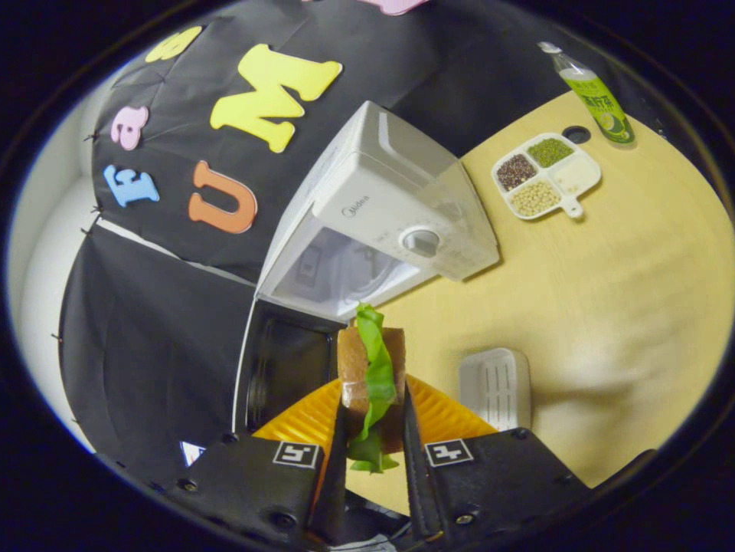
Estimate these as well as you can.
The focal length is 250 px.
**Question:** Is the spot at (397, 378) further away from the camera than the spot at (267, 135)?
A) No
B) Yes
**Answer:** A

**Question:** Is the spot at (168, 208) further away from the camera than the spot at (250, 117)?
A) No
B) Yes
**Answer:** B

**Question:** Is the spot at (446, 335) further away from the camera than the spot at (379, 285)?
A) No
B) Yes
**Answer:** A

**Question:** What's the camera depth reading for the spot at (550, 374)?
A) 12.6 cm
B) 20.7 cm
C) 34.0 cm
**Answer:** B

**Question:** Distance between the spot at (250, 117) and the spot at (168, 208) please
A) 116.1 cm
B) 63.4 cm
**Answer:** B

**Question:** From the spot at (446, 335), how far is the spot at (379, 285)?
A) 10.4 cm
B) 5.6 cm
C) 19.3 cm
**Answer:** C

